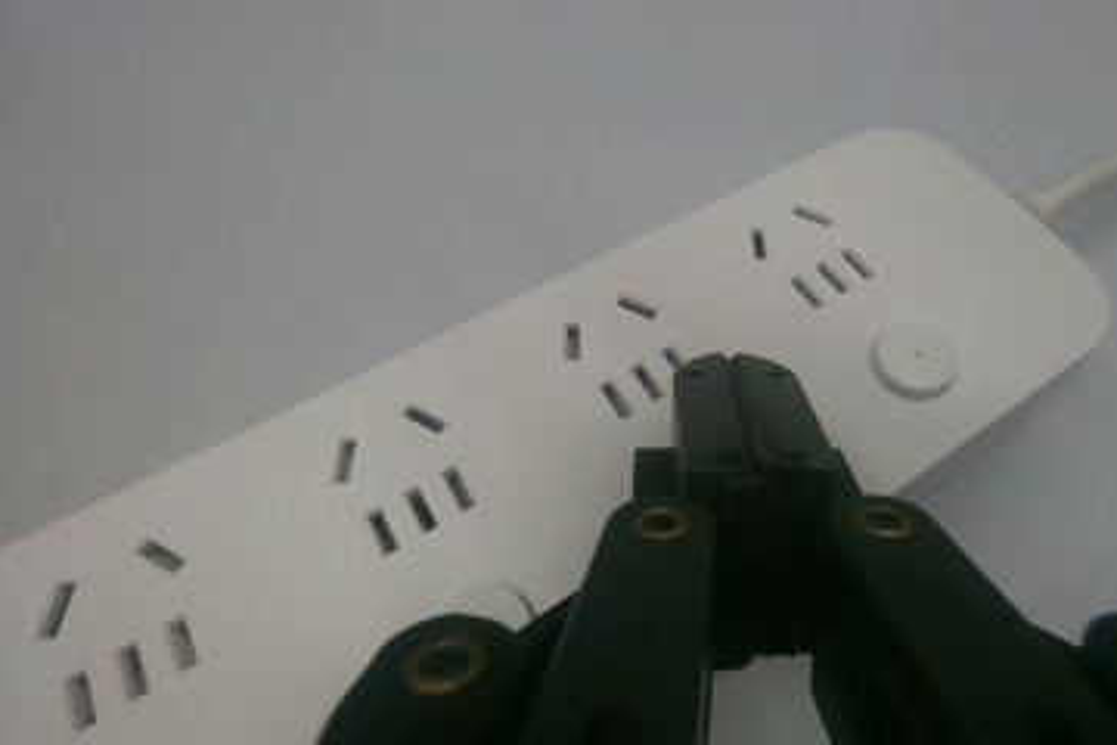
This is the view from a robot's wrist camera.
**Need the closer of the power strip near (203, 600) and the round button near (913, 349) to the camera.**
The power strip.

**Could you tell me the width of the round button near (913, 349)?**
Around 1.4 centimetres.

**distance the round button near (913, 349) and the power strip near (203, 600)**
Around 11.9 centimetres.

